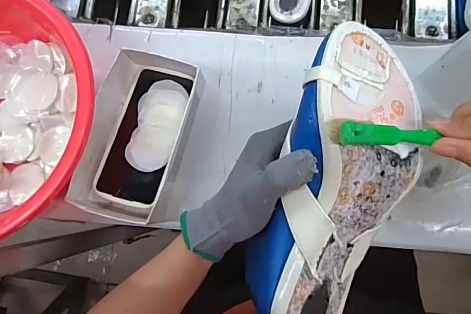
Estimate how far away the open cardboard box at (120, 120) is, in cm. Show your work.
Opposite edges: (159, 55), (108, 218)
Actual span ≈ 20.3 cm
Apparent span = √((159 − 108)² + (218 − 55)²) = 171 px
Focal length ≈ 380 px
Distance = focal length × actual span / apparent span = 380 × 20.3 / 171 = 45.1 cm
